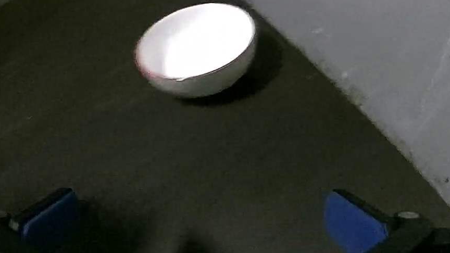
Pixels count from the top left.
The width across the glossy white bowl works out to 84 mm.
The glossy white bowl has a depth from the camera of 273 mm.
